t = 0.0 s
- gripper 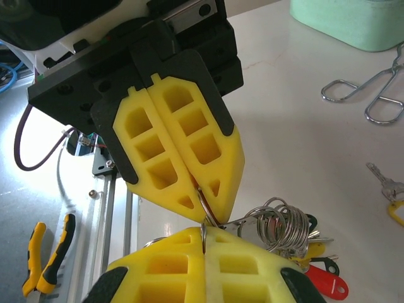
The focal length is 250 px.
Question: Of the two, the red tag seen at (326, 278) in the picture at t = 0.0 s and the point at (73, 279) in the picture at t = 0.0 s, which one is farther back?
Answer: point at (73, 279) in the picture at t = 0.0 s

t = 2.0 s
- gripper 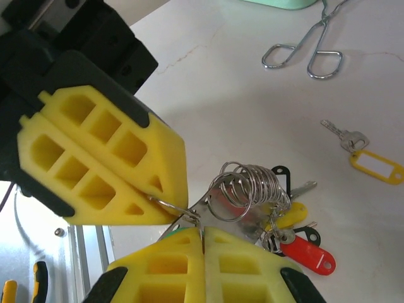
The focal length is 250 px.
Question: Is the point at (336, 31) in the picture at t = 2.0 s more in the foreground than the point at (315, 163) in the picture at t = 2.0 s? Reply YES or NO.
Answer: NO

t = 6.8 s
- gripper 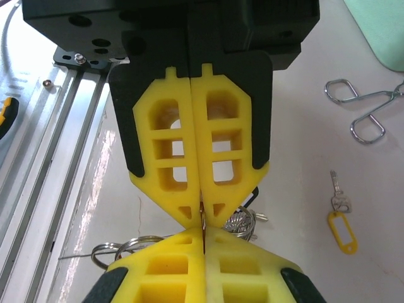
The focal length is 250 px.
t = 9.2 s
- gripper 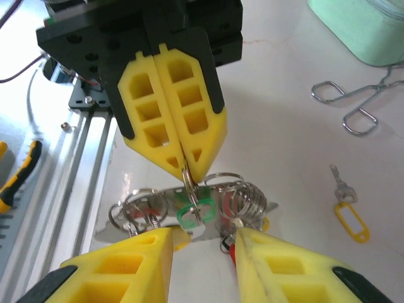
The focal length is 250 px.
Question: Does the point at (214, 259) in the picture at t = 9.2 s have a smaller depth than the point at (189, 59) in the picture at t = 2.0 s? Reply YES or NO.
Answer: YES

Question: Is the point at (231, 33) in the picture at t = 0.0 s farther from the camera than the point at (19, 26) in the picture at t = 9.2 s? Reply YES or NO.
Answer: NO

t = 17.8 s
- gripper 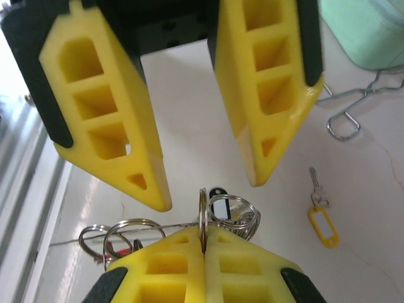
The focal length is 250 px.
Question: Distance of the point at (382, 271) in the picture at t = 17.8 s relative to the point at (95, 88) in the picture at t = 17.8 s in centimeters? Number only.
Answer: 35.0

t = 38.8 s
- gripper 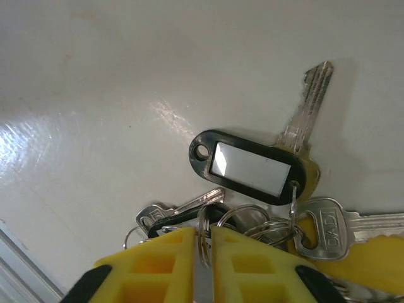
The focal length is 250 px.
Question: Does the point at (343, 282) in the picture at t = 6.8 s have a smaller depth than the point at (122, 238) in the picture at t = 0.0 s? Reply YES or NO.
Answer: YES

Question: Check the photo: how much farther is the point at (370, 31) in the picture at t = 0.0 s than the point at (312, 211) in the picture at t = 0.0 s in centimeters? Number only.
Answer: 9.1

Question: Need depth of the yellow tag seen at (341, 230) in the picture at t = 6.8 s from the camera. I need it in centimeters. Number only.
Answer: 28.4

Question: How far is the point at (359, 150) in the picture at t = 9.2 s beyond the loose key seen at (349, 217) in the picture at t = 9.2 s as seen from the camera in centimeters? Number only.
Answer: 4.4

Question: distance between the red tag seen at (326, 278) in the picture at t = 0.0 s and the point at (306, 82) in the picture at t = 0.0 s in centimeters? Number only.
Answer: 28.4

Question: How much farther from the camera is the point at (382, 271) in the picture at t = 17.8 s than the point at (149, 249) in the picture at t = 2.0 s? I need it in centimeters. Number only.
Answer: 20.5

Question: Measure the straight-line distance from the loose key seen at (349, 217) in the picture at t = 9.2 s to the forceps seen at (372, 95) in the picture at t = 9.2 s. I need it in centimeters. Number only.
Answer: 20.2

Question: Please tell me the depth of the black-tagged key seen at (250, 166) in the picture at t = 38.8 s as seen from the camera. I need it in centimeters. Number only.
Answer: 10.1

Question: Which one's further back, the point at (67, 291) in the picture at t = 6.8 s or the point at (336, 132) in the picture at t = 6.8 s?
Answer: point at (336, 132) in the picture at t = 6.8 s

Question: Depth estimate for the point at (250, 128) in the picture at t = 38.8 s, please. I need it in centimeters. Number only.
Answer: 9.8

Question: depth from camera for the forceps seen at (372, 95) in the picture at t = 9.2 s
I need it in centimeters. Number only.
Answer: 37.3

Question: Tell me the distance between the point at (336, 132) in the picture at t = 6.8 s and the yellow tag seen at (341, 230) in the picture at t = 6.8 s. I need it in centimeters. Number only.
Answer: 12.8

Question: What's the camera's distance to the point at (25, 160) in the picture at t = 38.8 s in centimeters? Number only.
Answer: 15.2

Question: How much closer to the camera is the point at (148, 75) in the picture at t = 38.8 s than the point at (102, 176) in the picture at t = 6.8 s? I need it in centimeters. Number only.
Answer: 17.0

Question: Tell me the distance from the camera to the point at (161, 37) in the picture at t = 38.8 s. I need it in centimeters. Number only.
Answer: 9.9

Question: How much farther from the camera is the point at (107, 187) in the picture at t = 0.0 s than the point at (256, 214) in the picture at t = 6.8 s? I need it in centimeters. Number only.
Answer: 9.3

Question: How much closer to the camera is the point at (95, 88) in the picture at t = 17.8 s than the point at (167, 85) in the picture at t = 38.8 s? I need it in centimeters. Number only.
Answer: 3.5

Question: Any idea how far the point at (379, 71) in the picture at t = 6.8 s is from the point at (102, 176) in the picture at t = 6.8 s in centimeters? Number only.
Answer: 42.9

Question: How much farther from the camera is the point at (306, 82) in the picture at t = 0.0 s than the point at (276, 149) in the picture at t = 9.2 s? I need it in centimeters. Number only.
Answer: 5.5

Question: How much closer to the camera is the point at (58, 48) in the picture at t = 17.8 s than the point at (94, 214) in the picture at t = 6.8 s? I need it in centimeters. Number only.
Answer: 19.4

